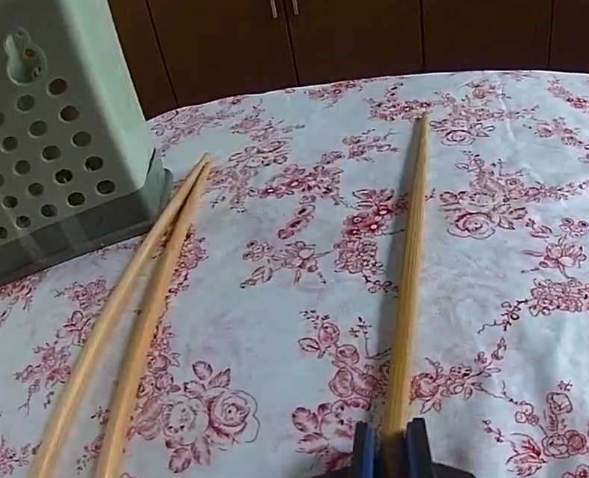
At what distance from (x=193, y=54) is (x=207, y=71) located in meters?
0.07

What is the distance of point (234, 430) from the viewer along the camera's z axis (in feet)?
0.45

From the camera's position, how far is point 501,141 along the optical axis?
0.24m

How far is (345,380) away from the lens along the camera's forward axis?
141 mm

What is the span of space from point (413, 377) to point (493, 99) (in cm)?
22.1

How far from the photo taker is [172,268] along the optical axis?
20.3 centimetres

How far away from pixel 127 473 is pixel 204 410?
3.5 cm

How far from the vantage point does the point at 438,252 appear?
0.18 m

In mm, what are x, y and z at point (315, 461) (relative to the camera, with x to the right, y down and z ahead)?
(5, 64, 122)

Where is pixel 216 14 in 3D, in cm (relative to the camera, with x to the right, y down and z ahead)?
(-24.9, -65.1, 121.2)

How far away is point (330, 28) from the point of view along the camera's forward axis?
1.25m

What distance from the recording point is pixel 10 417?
160mm

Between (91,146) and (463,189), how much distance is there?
0.576 ft

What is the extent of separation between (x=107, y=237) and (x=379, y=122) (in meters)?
0.17

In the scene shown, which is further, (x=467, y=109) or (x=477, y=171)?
(x=467, y=109)

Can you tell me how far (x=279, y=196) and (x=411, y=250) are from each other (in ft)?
0.26

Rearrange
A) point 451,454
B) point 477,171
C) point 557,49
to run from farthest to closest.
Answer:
point 557,49 > point 477,171 > point 451,454

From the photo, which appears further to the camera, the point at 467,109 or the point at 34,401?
the point at 467,109

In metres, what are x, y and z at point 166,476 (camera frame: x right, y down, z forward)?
(-0.044, 0.071, 0.128)

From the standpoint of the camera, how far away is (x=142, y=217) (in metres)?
0.23

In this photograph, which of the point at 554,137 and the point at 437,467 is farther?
the point at 554,137

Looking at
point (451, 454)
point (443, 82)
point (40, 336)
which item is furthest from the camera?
point (443, 82)

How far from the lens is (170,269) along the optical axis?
0.20m
